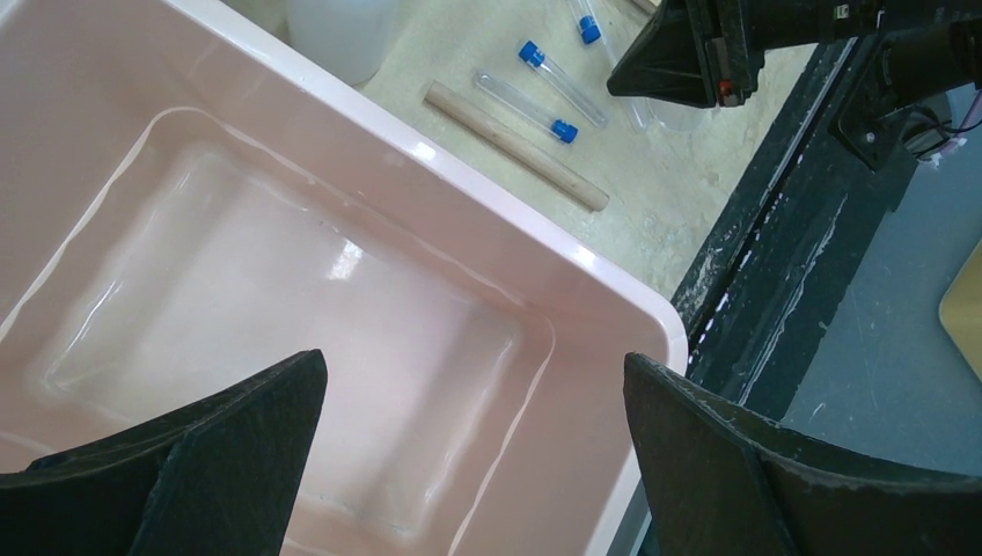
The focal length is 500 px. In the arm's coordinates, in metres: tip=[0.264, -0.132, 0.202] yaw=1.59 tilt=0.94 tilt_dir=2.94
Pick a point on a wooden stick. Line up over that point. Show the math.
Wooden stick: pixel (445, 99)
Spot straight below the gripper: (401, 334)
Error right in the image ≈ 0.024 m
Error up in the image ≈ 0.159 m
Image right, in the arm's axes = (cos(yaw), sin(yaw)) = (cos(1.59), sin(1.59)) = (-0.019, 1.000)
Image up, in the arm's axes = (-sin(yaw), cos(yaw)) = (-1.000, -0.019)
Move = error right × image right + error up × image up = 0.024 × (-0.019, 1.000) + 0.159 × (-1.000, -0.019) = (-0.159, 0.021) m
New position = tip + move = (0.264, -0.132) + (-0.159, 0.021) = (0.105, -0.111) m
Distance to move = √((-0.159)² + 0.021²) = 0.160 m
Lined up before moving (within 0.02 m)? 0.160 ≥ 0.02, so no
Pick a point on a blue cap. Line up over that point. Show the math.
Blue cap: pixel (529, 55)
Spot straight below the gripper: (401, 334)
Error right in the image ≈ 0.086 m
Error up in the image ≈ 0.200 m
Image right, in the arm's axes = (cos(yaw), sin(yaw)) = (cos(1.59), sin(1.59)) = (-0.019, 1.000)
Image up, in the arm's axes = (-sin(yaw), cos(yaw)) = (-1.000, -0.019)
Move = error right × image right + error up × image up = 0.086 × (-0.019, 1.000) + 0.200 × (-1.000, -0.019) = (-0.202, 0.082) m
New position = tip + move = (0.264, -0.132) + (-0.202, 0.082) = (0.062, -0.050) m
Distance to move = √((-0.202)² + 0.082²) = 0.218 m
Lined up before moving (within 0.02 m)? 0.218 ≥ 0.02, so no
